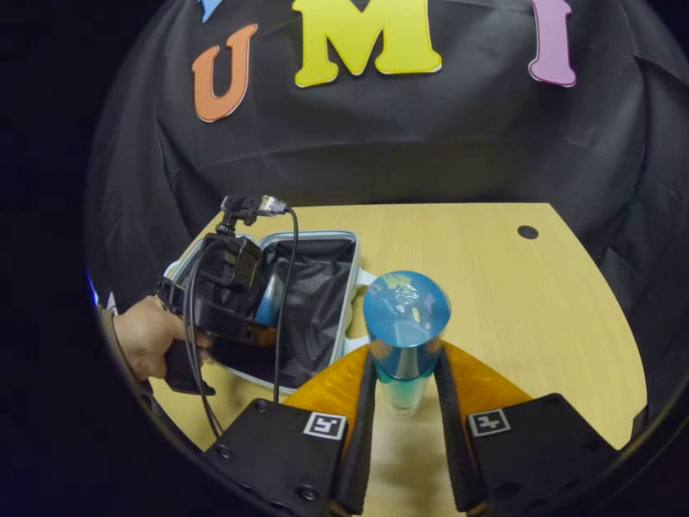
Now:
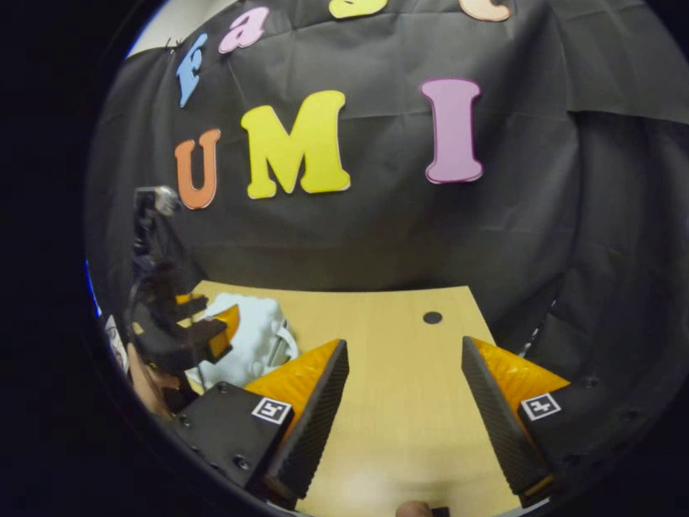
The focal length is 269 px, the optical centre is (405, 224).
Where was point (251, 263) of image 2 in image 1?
[291, 173]
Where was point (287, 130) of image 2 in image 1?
[360, 7]
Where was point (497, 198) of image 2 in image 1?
[582, 114]
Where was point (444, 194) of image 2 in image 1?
[540, 95]
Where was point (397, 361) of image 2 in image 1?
[508, 283]
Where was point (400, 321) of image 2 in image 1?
[493, 235]
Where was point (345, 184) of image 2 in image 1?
[435, 66]
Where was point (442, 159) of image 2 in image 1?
[543, 58]
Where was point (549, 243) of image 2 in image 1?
[623, 169]
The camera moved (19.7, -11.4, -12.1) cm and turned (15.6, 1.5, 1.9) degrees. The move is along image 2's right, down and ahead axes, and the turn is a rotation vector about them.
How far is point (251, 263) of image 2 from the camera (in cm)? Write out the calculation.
Match in image 1: (291, 173)
Lens distortion: too large to triangulate
Depth by eye ≈ 81.6 cm
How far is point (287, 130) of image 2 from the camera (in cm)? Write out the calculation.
Match in image 1: (360, 7)
Lens distortion: too large to triangulate
Depth by eye ≈ 67.8 cm
